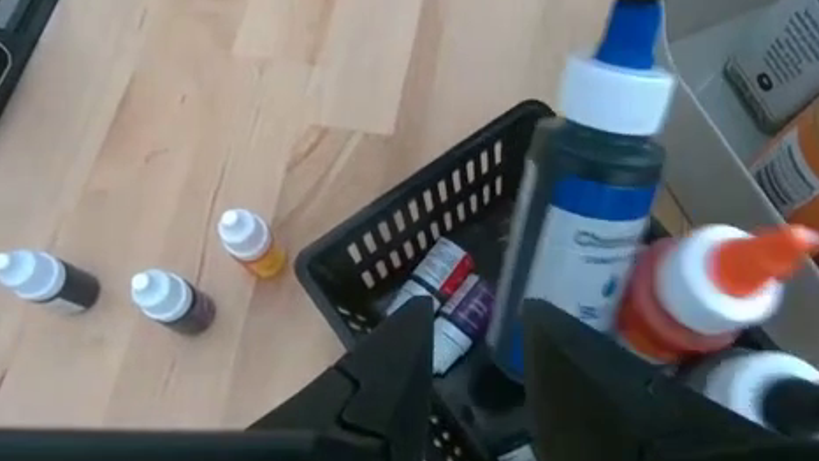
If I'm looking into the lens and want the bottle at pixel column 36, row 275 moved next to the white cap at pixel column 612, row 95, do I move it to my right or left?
left
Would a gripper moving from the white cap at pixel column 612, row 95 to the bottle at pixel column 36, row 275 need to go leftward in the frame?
yes
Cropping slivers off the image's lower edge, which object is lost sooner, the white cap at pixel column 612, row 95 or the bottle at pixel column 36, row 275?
the bottle
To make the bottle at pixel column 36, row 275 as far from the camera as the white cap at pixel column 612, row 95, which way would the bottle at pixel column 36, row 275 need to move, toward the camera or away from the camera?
toward the camera
